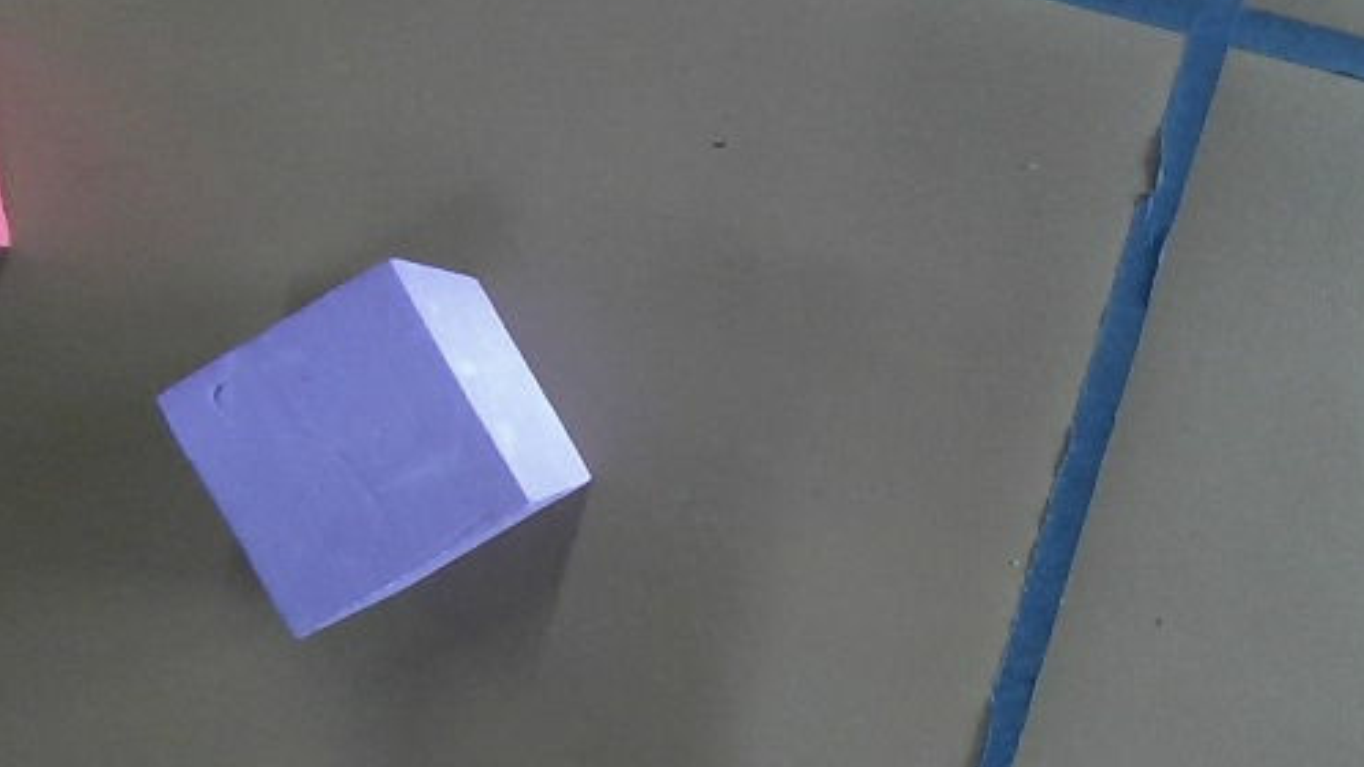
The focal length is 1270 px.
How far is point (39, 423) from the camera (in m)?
0.333
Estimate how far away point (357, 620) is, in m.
0.331
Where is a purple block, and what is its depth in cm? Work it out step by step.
Position in the image: (379, 436)
Opposite edges: (299, 310), (445, 561)
Span in the image = sqrt((445 - 299)^2 + (561 - 310)^2) = 290 px
Physical span: about 6.1 cm
Distance from the camera = focal length * physical span / span in the image = 1270 * 6.1 / 290 = 26.7 cm
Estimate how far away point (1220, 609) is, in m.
0.316
